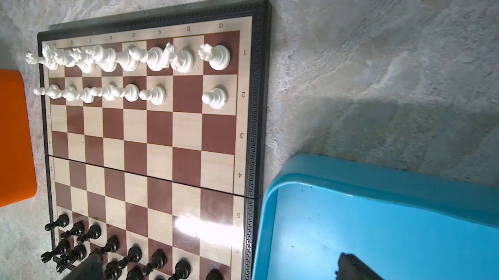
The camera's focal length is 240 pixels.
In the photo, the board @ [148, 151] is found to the left of the gripper.
